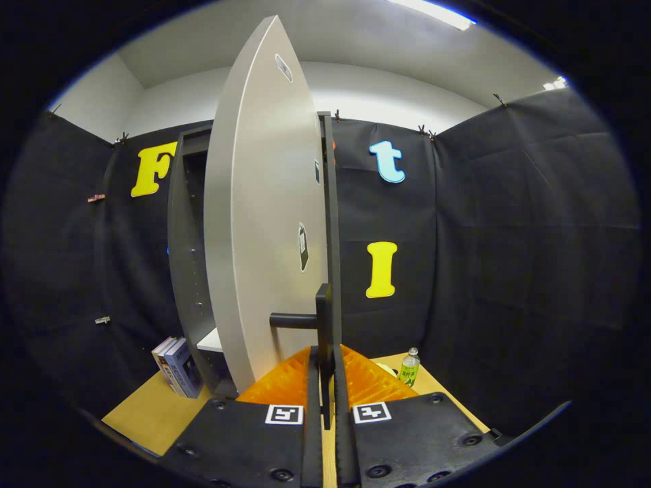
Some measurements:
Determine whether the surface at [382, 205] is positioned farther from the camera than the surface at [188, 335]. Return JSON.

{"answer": true}

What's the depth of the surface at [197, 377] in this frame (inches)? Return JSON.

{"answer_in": 22.6}

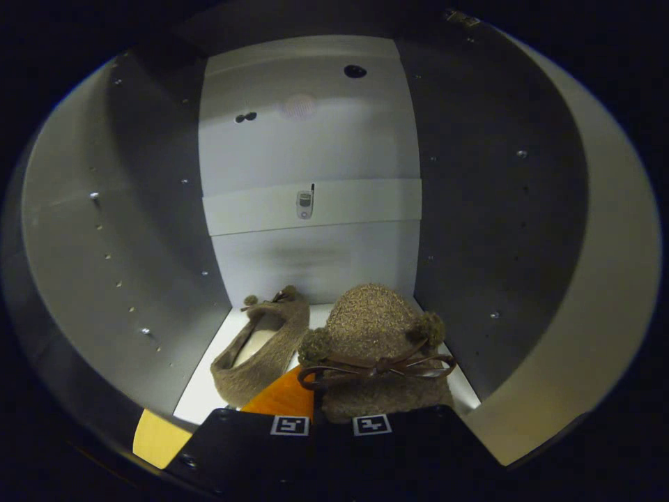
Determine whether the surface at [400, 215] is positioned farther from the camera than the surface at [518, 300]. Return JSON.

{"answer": true}

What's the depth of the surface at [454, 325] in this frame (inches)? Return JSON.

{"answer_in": 9.4}

